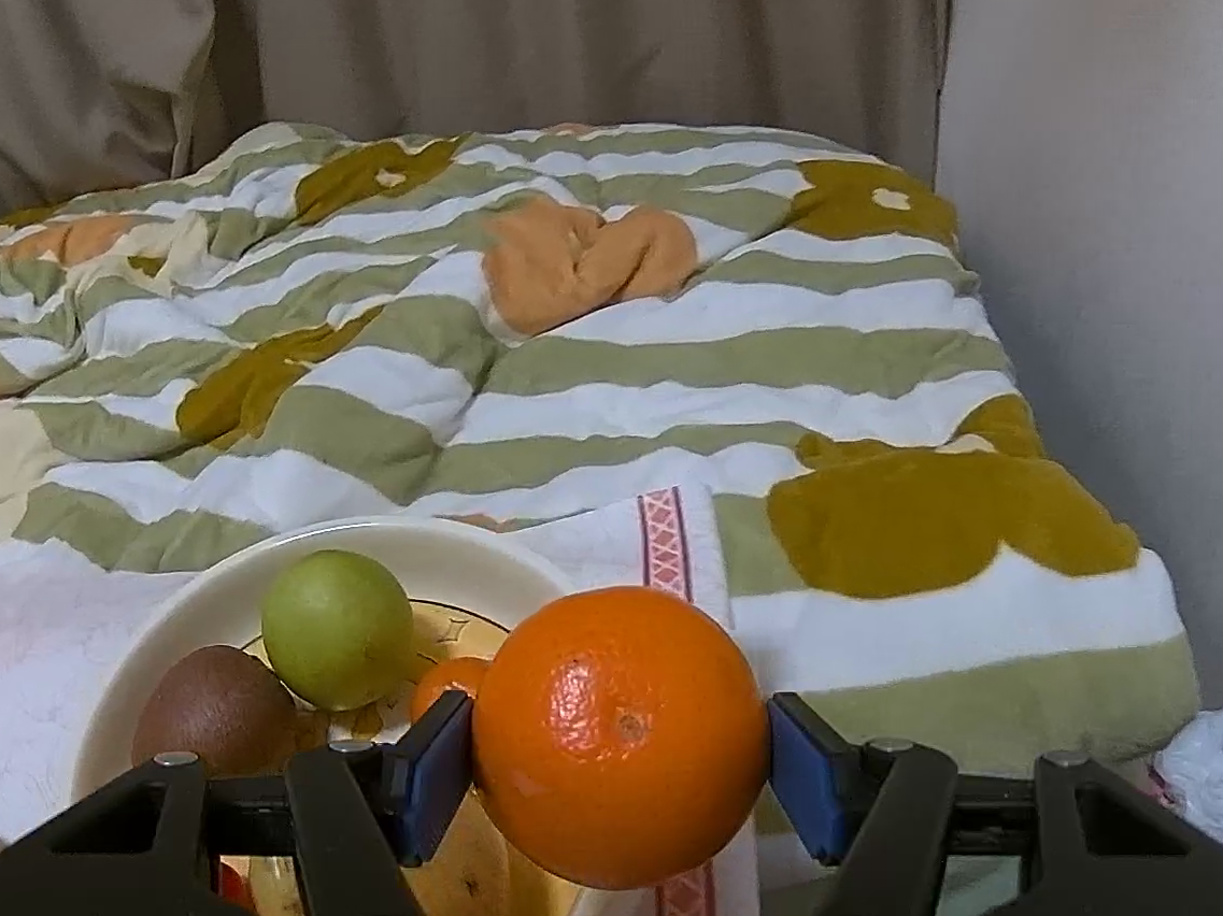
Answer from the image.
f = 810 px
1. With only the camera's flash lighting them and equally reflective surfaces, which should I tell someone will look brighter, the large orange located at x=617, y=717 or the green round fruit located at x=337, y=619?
The large orange.
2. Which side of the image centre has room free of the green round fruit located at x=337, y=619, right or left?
Right.
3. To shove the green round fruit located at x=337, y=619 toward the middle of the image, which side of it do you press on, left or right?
Left.
